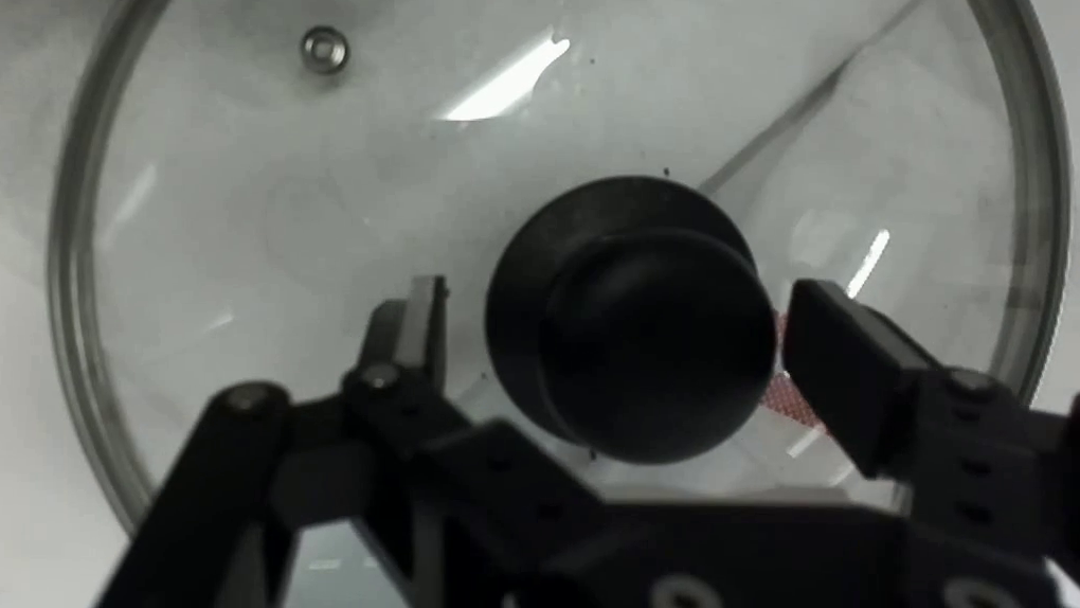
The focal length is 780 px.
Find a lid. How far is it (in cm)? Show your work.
Position in the image: (434, 34)
Opposite edges: (60, 188), (1065, 157)
Apparent span = √((1065 − 60)² + (188 − 157)²) = 1005 px
True span ≈ 25.5 cm
Depth = focal length × true span ÷ apparent span = 780 × 25.5 ÷ 1005 = 19.8 cm
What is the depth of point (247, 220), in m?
0.20
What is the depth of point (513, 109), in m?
0.20
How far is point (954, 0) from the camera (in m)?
0.20
